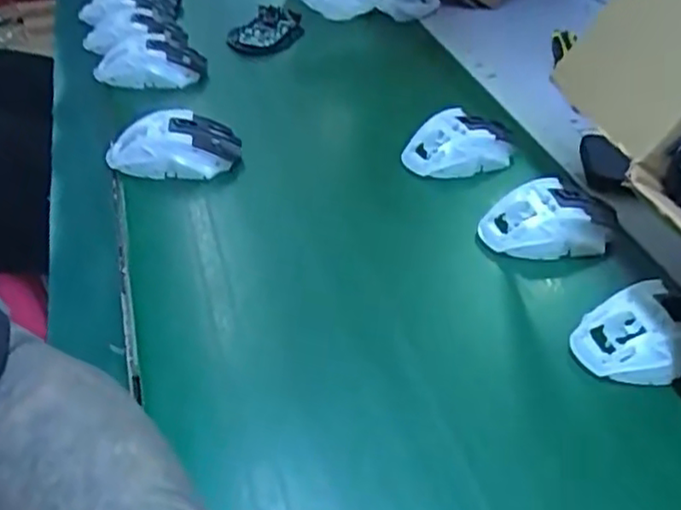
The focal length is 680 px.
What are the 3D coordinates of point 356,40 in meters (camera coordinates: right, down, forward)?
(0.020, -0.272, 0.862)

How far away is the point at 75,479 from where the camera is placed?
0.810 ft

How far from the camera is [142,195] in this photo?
0.595 metres

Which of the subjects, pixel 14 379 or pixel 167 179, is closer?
pixel 14 379

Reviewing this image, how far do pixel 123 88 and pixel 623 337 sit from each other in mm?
526

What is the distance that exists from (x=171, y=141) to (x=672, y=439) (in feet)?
1.441

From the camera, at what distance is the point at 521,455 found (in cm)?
39.8

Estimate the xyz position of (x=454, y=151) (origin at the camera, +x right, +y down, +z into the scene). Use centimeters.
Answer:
(10.1, -9.2, 60.0)

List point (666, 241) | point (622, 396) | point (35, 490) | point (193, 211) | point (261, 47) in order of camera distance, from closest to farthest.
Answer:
point (35, 490), point (622, 396), point (666, 241), point (193, 211), point (261, 47)

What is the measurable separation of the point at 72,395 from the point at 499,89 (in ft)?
2.122

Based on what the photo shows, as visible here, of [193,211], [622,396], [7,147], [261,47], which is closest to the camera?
[622,396]

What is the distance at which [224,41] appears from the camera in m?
0.789

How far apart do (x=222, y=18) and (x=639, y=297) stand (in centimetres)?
60.3

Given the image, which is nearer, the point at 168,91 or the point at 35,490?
the point at 35,490

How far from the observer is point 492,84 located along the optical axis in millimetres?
793

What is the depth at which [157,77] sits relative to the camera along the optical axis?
0.692 metres

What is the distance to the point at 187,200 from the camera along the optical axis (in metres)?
0.591

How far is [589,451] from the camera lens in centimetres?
39.7

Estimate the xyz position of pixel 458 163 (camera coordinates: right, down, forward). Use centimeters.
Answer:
(10.4, -8.1, 59.8)

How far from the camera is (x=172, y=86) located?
0.692 m

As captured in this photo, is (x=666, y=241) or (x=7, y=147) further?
(x=7, y=147)

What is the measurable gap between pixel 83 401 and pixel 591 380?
0.319m

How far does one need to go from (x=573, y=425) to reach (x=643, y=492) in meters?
0.056
